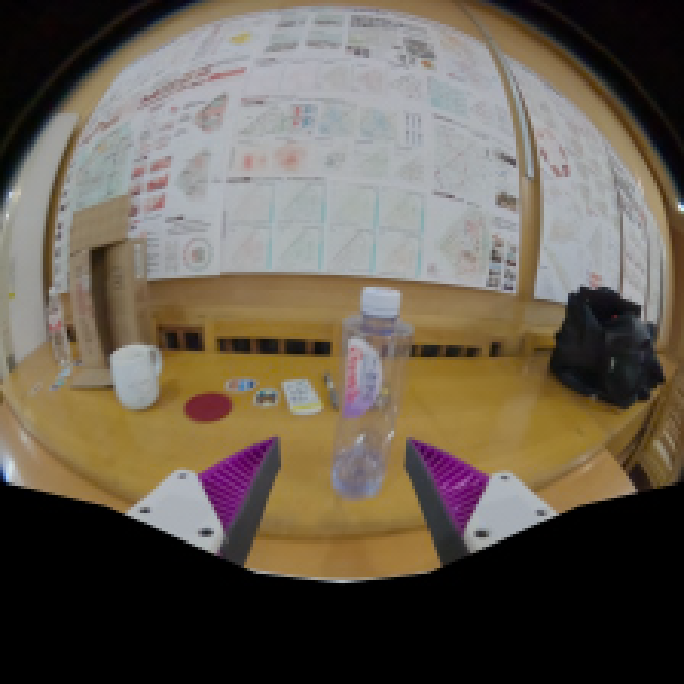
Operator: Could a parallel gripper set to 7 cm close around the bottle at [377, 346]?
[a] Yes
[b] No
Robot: [a] Yes
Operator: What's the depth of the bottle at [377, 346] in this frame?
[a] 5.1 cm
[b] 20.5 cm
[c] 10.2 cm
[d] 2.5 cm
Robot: [b] 20.5 cm
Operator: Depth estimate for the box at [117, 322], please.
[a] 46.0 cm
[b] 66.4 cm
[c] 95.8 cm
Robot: [a] 46.0 cm
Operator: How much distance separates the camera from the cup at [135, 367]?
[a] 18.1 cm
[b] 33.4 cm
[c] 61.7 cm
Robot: [b] 33.4 cm
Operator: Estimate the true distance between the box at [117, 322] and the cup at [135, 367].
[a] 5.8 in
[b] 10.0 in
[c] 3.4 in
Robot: [b] 10.0 in
